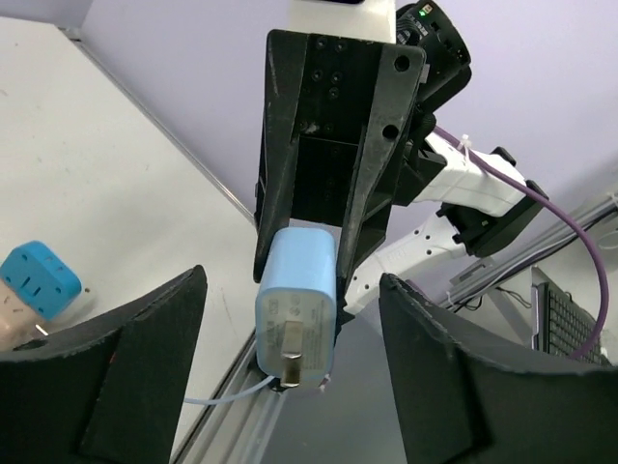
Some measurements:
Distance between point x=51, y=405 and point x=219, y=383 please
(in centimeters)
Roughly 49.5 centimeters in a straight line.
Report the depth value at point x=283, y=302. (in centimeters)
Looks like 12.2 centimeters.
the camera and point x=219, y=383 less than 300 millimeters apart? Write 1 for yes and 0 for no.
0
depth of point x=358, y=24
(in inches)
Maybe 7.5 inches.
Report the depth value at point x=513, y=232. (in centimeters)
Its depth is about 48.4 centimeters.
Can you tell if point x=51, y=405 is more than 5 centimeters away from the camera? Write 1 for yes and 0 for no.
1
